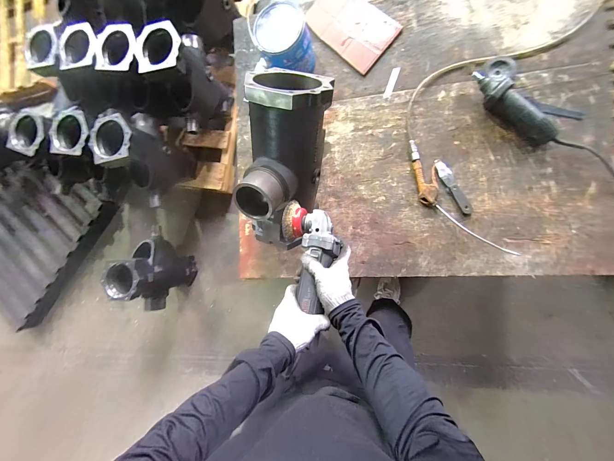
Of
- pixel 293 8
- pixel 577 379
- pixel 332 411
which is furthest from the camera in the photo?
pixel 577 379

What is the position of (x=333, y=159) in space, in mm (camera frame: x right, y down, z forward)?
(88, -235, 885)

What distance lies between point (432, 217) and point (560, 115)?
18.67 inches

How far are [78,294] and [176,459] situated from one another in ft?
6.425

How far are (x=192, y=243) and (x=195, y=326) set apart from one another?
0.485 m

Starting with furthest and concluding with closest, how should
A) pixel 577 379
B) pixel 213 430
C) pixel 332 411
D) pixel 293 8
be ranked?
pixel 577 379
pixel 293 8
pixel 332 411
pixel 213 430

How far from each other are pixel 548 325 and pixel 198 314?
1.791 m

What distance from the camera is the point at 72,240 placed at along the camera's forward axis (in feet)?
5.498

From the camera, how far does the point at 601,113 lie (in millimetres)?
760

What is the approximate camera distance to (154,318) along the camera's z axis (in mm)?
1664

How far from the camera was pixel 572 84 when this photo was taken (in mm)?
775

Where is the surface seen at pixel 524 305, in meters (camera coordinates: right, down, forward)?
(1.031, 0.354, 1.273)

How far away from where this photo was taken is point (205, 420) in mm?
346

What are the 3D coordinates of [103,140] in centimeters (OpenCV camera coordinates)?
(-81.3, -35.9, 107.3)

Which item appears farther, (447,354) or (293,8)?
(447,354)

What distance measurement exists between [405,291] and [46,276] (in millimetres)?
2144

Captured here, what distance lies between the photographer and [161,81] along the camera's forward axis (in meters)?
1.106

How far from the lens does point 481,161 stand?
2.599ft

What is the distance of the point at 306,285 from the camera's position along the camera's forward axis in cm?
50.4

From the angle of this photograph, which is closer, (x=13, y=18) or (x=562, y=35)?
(x=562, y=35)

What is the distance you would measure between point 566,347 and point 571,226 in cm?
95.4

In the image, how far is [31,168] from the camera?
1698 millimetres

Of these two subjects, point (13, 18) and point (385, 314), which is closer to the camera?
point (385, 314)
